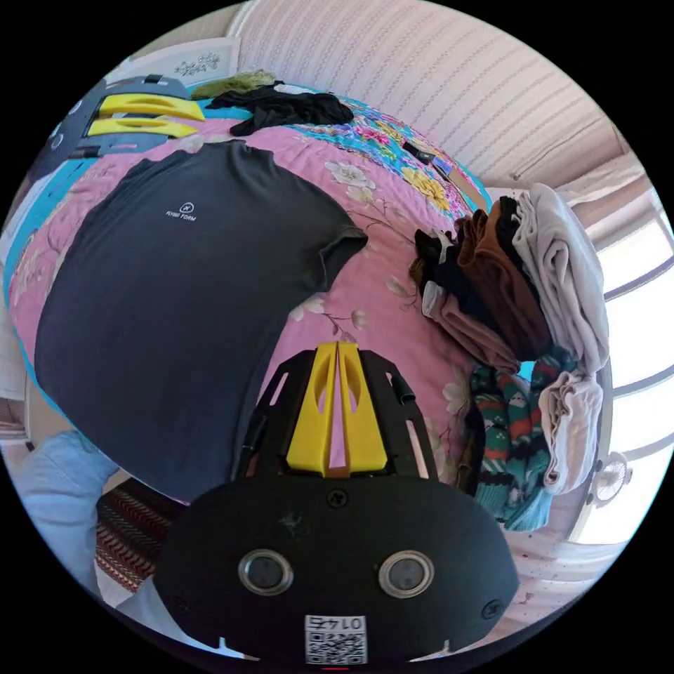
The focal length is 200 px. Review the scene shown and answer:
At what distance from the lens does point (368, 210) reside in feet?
1.194

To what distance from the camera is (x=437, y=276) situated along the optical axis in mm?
325

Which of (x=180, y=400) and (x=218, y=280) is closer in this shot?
(x=180, y=400)

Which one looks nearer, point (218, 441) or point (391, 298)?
point (218, 441)

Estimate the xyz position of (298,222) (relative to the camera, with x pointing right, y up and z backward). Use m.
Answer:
(-0.064, 0.205, -0.293)

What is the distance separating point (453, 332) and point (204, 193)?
0.545 meters

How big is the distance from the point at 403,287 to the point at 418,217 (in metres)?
0.250

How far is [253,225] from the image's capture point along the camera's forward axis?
266mm

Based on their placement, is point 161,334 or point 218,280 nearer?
point 161,334

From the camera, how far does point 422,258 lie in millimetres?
375

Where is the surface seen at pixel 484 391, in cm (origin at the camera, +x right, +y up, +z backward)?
(30.5, -9.8, -33.0)

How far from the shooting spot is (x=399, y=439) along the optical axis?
64 millimetres

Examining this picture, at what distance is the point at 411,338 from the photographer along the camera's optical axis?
327 millimetres

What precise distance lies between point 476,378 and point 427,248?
0.987 ft

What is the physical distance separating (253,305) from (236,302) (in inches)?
0.90

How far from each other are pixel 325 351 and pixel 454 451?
38.0cm

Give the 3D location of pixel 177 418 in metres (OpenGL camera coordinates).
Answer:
(-0.185, -0.087, -0.175)

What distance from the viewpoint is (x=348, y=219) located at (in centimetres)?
33.5

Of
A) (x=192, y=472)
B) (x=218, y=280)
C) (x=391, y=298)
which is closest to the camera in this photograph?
(x=192, y=472)

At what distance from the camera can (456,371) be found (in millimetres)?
352

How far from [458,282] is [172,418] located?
18.25 inches

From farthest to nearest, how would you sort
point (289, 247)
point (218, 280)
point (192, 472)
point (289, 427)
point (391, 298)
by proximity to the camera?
point (391, 298), point (289, 247), point (218, 280), point (192, 472), point (289, 427)

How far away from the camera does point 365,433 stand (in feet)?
0.220
